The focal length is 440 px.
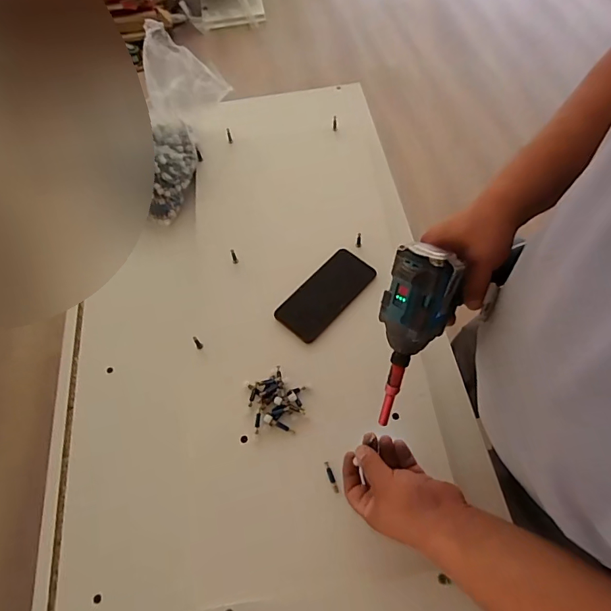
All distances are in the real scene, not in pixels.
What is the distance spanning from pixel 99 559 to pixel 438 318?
56.1 cm

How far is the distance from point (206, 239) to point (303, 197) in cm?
21.4

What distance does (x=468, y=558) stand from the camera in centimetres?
39.0

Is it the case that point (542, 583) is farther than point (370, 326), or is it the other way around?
point (370, 326)

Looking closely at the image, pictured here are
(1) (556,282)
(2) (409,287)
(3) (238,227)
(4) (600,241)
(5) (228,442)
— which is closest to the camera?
(4) (600,241)

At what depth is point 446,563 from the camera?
0.40 m

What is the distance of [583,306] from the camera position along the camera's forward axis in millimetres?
308

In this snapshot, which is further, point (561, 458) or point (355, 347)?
point (355, 347)

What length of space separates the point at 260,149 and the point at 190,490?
647 mm

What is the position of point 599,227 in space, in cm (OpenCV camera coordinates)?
(20.8, -5.6, 30.0)

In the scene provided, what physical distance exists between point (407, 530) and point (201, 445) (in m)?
0.43

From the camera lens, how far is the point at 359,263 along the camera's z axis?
70.5 cm

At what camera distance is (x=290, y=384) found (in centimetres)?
62.4

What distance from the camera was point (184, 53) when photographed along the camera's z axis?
78.7cm

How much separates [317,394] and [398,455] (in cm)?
14.7

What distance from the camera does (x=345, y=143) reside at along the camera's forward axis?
0.90 metres

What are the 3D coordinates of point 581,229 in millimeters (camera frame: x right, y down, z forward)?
(207, -57, 318)

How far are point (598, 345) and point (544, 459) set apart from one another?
124 millimetres

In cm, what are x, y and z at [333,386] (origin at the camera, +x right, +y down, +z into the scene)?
(4.0, 11.4, 62.4)

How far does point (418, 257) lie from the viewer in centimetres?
40.6

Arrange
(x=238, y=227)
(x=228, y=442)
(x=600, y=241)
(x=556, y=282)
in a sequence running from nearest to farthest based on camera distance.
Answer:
(x=600, y=241), (x=556, y=282), (x=228, y=442), (x=238, y=227)

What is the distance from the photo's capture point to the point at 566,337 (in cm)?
32.1

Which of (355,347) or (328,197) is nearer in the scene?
(355,347)
